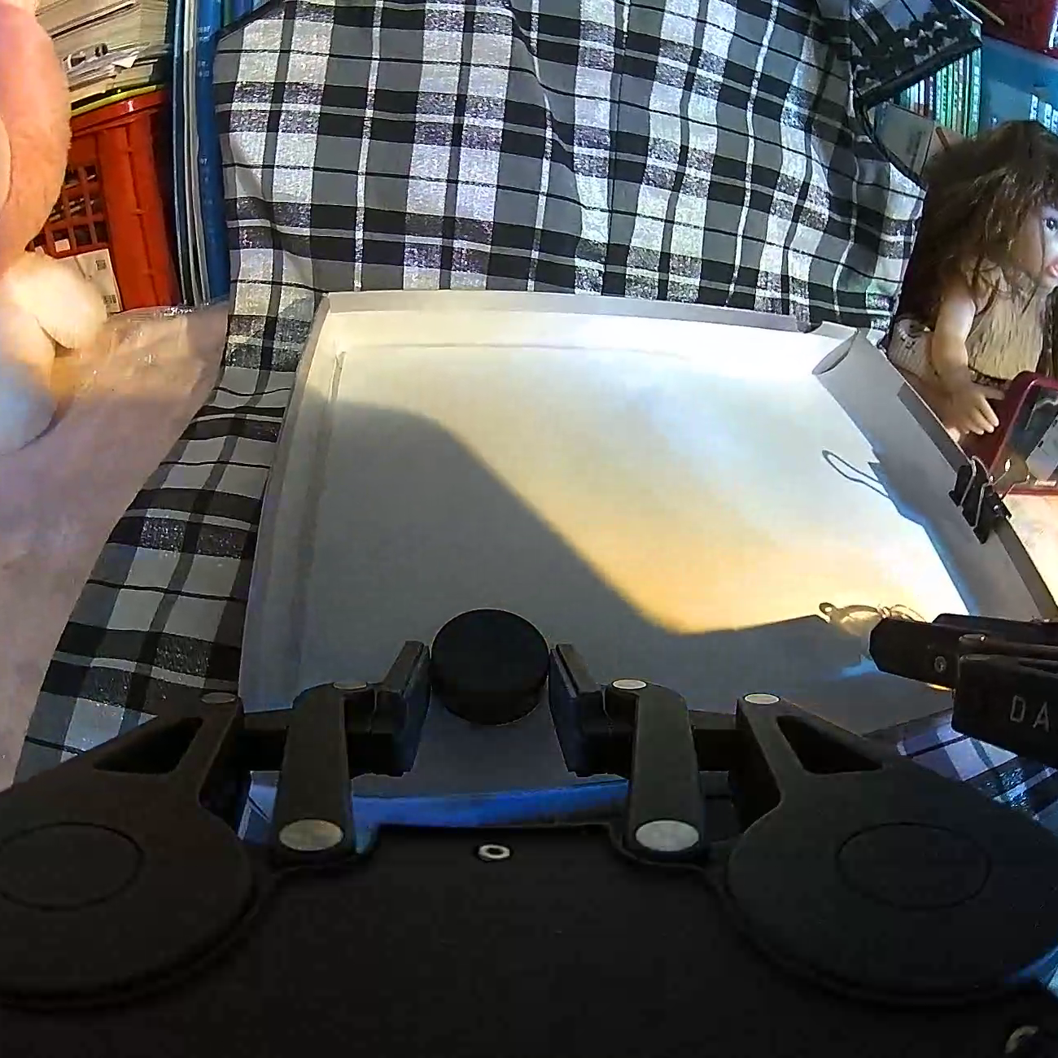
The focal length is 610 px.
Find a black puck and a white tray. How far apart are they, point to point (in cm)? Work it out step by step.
Black puck: pixel (491, 678), depth ≈ 15.4 cm
White tray: pixel (660, 424), depth ≈ 26.6 cm
Offset in the image plane ≈ 11.2 cm
Depth offset = 26.6 - 15.4 = 11.2 cm
Straight-line distance = sqrt(offset in the image plane^2 + depth offset^2) = sqrt(11.2^2 + 11.2^2) = 15.8 cm
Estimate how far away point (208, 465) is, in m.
0.223
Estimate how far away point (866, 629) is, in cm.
19.7
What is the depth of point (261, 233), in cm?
25.9
